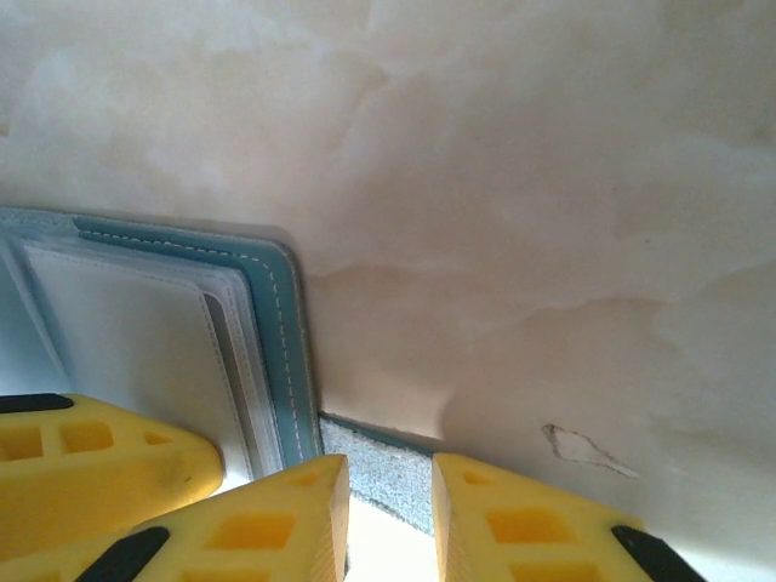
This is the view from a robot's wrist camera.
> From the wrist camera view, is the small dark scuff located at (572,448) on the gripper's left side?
nope
